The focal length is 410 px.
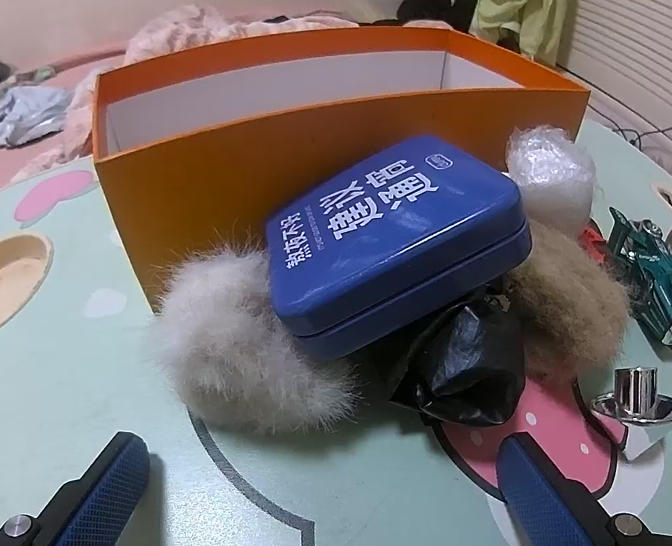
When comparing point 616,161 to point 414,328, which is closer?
point 414,328

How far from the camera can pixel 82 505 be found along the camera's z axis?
64 millimetres

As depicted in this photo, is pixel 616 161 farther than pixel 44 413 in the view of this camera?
Yes

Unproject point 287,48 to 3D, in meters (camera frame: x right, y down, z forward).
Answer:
(-0.028, -0.136, 0.220)

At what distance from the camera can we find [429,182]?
3.98 inches

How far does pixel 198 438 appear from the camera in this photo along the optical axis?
0.11 metres

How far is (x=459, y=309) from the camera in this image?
0.09m

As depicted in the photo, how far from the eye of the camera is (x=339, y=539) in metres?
0.09

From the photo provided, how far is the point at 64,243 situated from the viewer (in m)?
0.18

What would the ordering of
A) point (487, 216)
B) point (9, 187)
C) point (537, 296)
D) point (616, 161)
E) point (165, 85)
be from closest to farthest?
point (487, 216) → point (537, 296) → point (165, 85) → point (9, 187) → point (616, 161)

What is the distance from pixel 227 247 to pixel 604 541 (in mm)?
141

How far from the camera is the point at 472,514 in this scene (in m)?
0.09

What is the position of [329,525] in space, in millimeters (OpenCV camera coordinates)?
(-1, 65, 93)

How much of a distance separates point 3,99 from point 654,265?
1.38 m

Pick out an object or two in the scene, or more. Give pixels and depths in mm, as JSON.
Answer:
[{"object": "tan fur ball", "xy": [572, 299], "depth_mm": 103}, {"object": "chrome fitting", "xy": [639, 399], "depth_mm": 100}, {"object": "blue tin", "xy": [392, 239], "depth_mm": 91}, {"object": "pale fur ball", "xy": [239, 353], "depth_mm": 91}, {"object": "bubble-wrap wad", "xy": [552, 173], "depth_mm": 121}, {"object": "orange box", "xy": [259, 159], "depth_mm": 126}]

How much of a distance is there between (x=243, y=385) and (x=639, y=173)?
34.4cm

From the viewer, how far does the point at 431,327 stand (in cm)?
9.5
